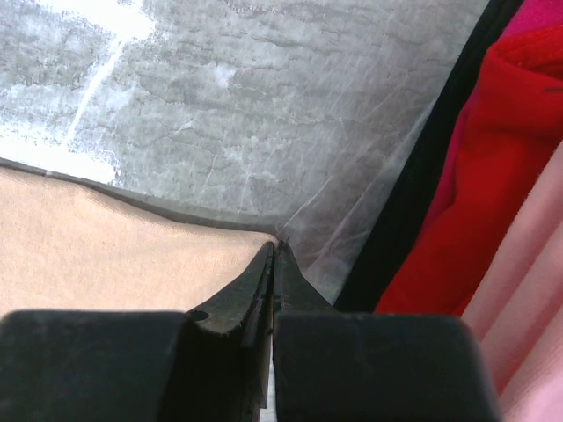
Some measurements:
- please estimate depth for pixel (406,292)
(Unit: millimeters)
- 133 mm
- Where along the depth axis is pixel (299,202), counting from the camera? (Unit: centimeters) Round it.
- 15 cm
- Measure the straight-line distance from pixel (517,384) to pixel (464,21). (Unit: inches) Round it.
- 5 in
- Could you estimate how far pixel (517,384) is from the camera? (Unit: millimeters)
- 79 mm
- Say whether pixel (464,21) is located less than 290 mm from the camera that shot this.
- Yes
